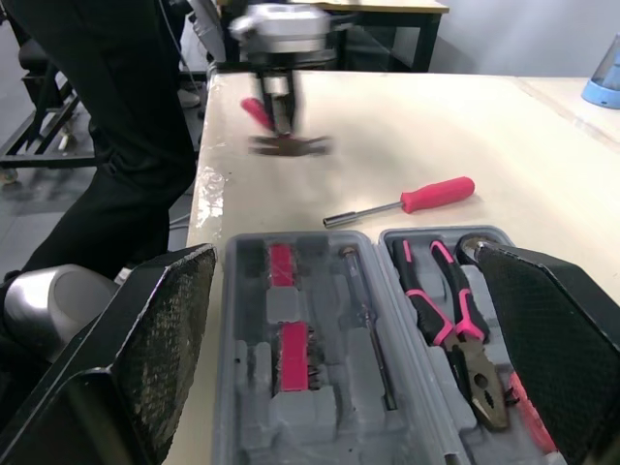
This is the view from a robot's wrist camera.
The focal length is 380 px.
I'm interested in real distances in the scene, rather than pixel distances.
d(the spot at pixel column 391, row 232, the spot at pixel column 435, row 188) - 9.2 cm
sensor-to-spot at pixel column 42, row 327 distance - 32.8 cm
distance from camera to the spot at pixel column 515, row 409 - 22.3 cm
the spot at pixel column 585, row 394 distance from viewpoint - 6.2 cm
